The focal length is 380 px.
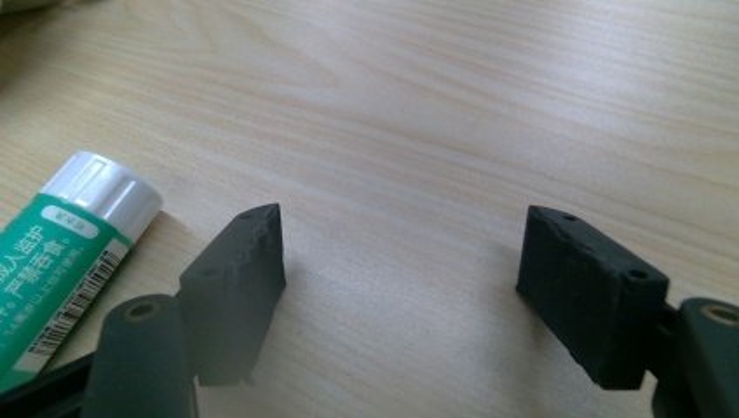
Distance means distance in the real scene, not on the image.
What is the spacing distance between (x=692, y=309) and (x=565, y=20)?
0.498 ft

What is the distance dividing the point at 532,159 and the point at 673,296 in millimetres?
56

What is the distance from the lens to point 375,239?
11.4cm

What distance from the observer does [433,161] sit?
12.9cm

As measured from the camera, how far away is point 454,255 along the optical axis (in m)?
0.112

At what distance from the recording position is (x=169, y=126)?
137 millimetres

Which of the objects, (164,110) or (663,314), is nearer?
(663,314)

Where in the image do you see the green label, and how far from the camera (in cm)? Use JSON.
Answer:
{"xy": [47, 279], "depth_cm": 8.7}

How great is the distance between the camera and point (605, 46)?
15.9 cm

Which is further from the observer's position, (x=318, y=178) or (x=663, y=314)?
(x=318, y=178)

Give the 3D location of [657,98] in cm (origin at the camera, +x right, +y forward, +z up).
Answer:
(11.0, 14.4, 4.2)

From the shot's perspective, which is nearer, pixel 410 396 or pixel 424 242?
pixel 410 396

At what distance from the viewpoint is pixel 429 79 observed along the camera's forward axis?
0.488ft

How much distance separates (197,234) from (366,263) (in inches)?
2.06

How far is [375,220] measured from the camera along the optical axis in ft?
0.385

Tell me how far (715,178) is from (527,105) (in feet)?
0.214

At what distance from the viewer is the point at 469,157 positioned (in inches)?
5.10

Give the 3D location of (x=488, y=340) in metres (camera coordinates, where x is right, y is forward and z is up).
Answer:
(0.032, 0.100, -0.035)
